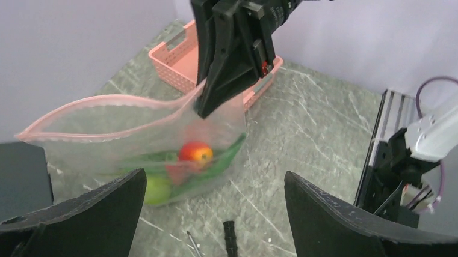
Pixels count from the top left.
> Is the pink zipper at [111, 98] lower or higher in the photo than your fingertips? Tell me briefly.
In the photo, the pink zipper at [111, 98] appears higher than the fingertips.
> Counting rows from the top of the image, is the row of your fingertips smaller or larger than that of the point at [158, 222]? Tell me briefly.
The row number is smaller for the fingertips.
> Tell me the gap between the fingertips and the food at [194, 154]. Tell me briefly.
About 0.255m.
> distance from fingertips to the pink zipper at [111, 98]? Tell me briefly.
0.183m.
